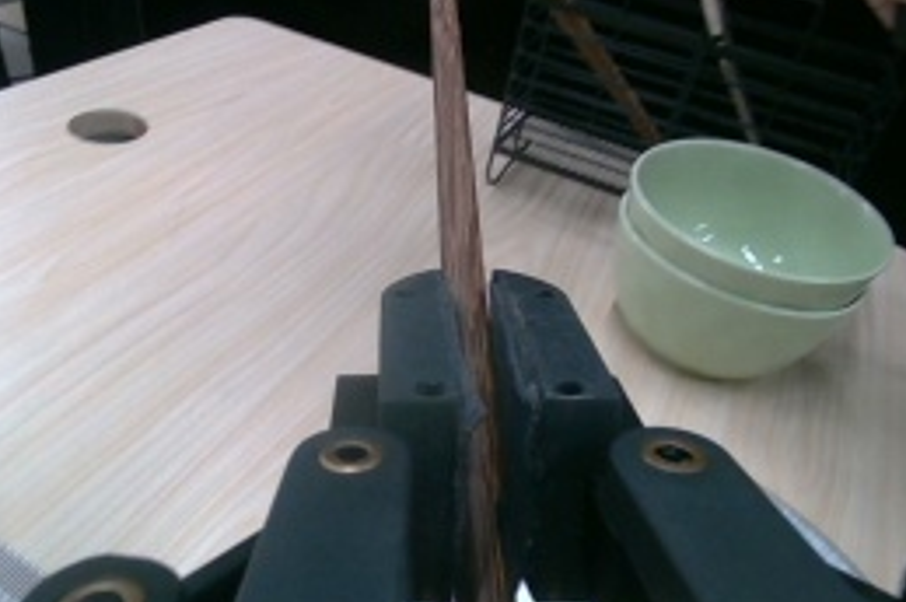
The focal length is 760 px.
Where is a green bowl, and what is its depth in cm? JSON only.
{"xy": [732, 337], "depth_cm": 34.5}
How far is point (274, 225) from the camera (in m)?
0.432
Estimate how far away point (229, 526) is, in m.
0.273
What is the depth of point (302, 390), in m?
0.333
